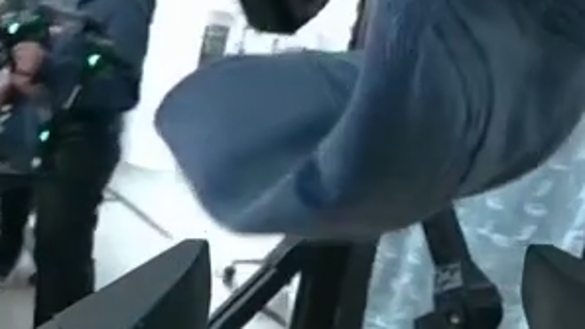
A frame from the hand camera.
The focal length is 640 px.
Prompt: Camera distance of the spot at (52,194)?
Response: Approximately 6.3 feet

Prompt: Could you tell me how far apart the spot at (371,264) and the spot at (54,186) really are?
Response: Approximately 6.0 feet

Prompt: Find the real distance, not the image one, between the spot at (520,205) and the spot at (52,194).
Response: Approximately 5.7 feet

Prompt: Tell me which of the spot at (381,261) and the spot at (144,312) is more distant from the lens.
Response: The spot at (381,261)

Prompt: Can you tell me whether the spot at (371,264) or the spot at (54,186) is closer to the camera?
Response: The spot at (54,186)

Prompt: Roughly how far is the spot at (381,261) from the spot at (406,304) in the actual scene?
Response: Approximately 0.9 feet

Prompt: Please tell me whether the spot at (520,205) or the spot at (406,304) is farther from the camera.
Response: The spot at (406,304)

